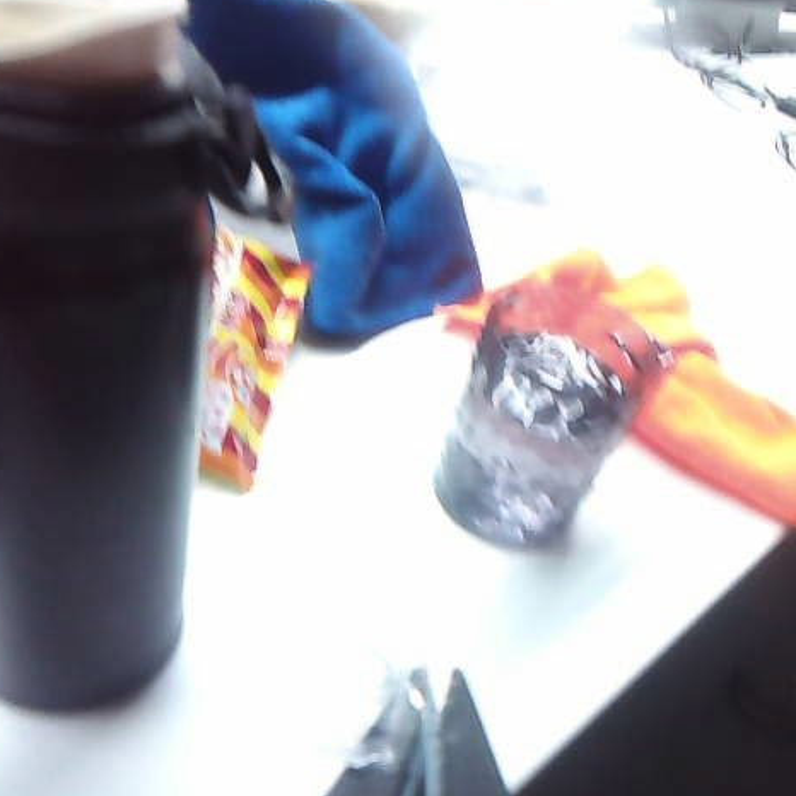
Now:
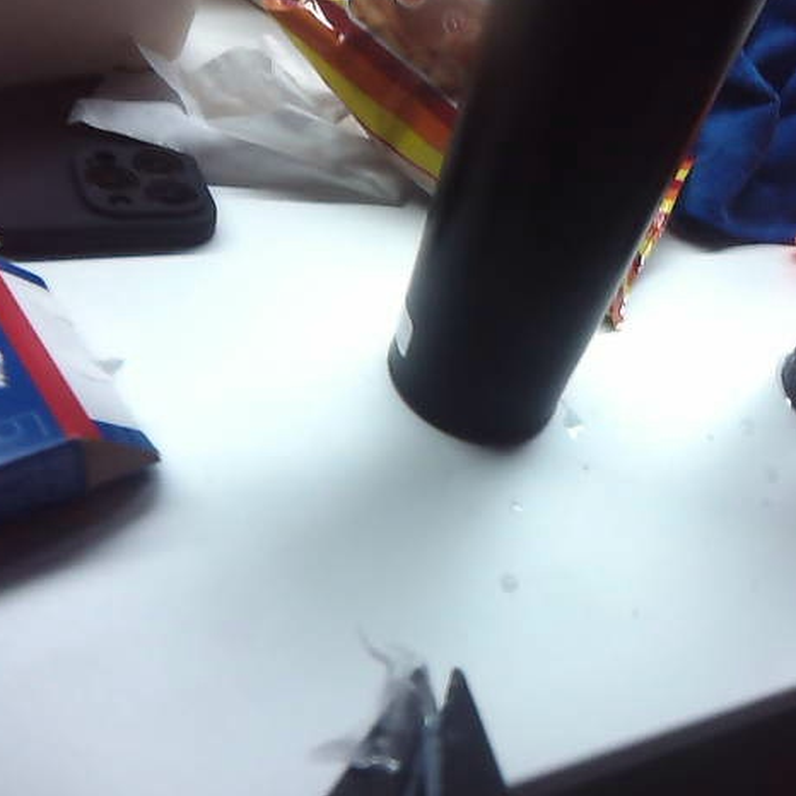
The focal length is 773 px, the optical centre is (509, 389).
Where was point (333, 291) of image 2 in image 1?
out of view
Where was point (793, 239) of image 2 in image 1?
[433, 311]
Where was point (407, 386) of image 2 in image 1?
[3, 687]
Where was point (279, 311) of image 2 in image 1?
out of view
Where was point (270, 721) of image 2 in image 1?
out of view
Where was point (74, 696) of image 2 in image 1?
out of view
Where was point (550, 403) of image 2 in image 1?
[175, 639]
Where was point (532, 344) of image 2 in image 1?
[115, 622]
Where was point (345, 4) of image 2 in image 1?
out of view
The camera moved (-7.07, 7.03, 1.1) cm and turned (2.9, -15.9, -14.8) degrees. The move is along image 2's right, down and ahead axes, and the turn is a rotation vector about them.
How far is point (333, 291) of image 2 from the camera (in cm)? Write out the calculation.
In image 1: out of view, so can't triangulate
Depth ≈ 29.4 cm
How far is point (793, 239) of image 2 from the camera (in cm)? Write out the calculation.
In image 1: (433, 311)
Lens distortion: small
With the camera's turn undone = (433, 311) rotated by (-2.9, 15.9, 14.8) degrees = (665, 360)
Parallax in x = 665 - 793 = -128 px
Pixels from centre = 665 - 509 = 156 px
Depth = (focal length × move right - pixels from centre × move ahead) / parallax = (773 × (-7.07) - 156 × 1.1) / (-128) = (-5465.11 - 171.6) / (-128) = -5636.71 / (-128) = 44.0 cm
